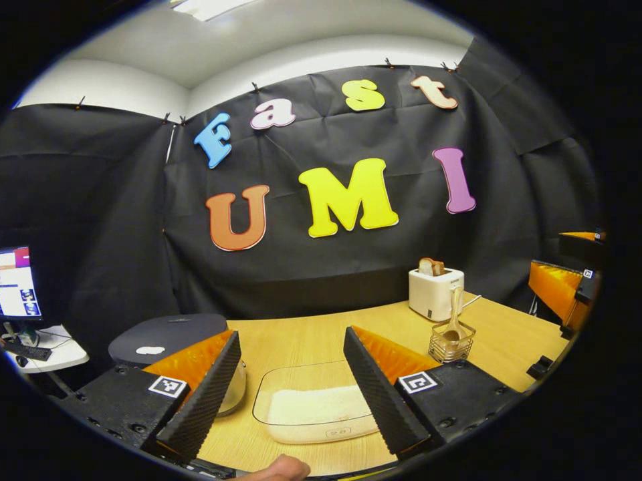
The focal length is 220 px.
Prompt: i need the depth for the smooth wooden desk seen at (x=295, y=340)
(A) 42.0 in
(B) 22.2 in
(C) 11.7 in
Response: (B) 22.2 in

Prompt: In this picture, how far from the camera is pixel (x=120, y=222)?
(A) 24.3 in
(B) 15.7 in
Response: (A) 24.3 in

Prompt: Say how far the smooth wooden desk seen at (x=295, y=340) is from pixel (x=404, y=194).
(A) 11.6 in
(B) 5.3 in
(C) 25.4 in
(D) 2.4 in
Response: (C) 25.4 in

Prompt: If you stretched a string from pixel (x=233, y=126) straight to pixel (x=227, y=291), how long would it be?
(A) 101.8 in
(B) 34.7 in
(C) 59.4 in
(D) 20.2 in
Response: (B) 34.7 in

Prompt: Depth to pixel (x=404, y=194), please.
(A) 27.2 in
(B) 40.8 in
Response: (A) 27.2 in

